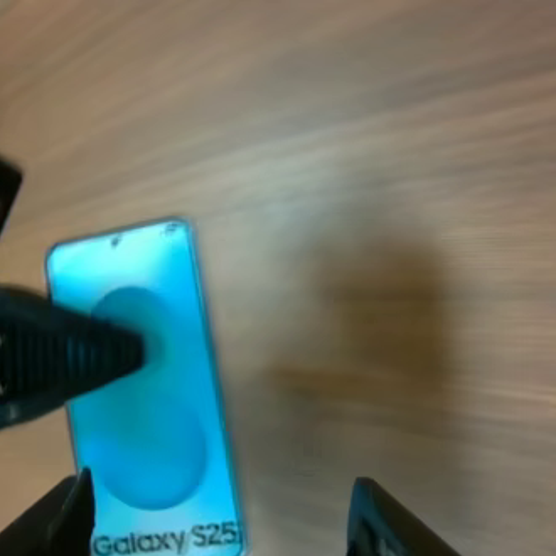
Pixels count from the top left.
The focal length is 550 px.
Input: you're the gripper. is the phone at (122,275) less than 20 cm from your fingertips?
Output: Yes.
